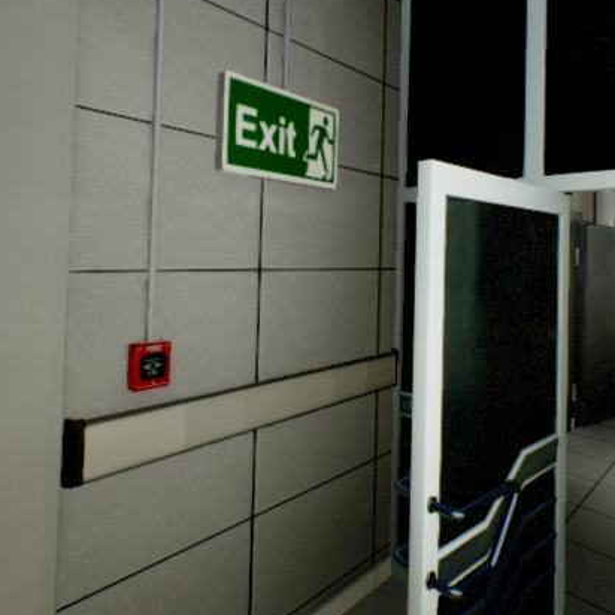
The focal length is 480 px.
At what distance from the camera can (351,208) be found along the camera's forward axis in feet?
7.47

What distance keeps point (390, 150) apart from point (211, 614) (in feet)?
7.13

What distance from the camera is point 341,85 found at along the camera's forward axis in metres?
2.13

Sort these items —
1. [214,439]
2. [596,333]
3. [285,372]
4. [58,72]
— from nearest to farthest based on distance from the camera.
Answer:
[58,72] < [214,439] < [285,372] < [596,333]

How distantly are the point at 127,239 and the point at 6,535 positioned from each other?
849 mm

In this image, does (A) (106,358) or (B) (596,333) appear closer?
(A) (106,358)

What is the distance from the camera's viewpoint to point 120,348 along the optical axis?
5.04 feet

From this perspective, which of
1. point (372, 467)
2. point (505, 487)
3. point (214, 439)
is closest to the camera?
point (505, 487)

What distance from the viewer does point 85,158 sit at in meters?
1.38

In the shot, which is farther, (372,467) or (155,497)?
(372,467)

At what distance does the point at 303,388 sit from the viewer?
209 cm

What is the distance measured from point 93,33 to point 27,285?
0.77 m

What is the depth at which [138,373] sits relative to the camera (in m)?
1.53

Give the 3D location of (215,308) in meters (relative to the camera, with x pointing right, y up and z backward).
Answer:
(-0.34, 0.01, -1.78)

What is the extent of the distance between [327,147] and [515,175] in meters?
0.87

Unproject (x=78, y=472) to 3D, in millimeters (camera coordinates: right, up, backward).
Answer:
(-654, -456, -1445)

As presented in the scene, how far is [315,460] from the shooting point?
2.27m

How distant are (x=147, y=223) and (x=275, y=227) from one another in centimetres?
56

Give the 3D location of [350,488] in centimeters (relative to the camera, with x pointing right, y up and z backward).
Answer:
(21, -86, -247)

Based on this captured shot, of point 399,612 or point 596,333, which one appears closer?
point 399,612

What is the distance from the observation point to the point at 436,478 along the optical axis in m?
1.52

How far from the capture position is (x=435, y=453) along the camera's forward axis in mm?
1501

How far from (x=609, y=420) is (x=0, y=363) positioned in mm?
5788
